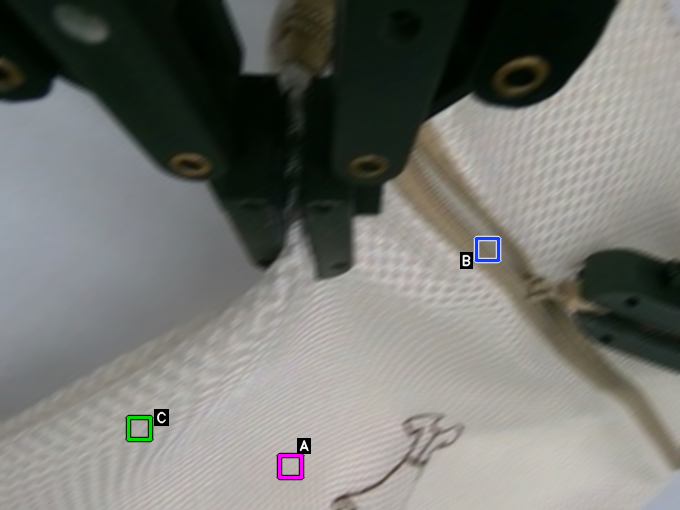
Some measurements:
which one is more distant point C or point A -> point A
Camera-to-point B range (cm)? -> 13.1 cm
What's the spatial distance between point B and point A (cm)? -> 14.5 cm
